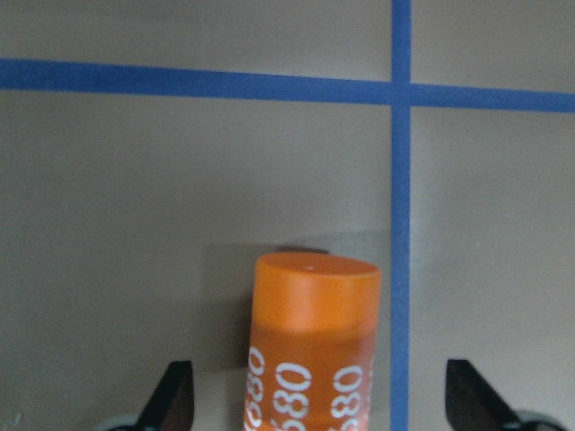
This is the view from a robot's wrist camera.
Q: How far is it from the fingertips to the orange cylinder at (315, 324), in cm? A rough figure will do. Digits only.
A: 3
